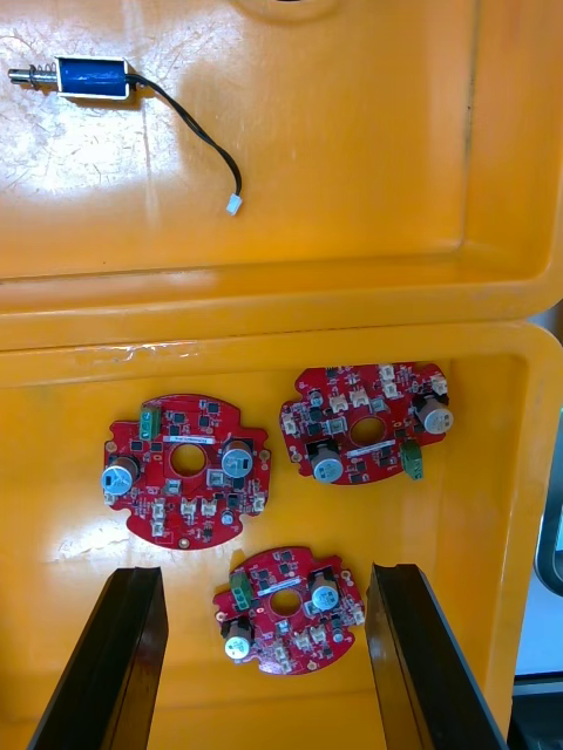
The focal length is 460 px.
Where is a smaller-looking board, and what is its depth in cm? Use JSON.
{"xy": [319, 613], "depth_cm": 28.8}
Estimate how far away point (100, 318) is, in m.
0.17
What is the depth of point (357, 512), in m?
0.28
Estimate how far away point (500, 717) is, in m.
0.25
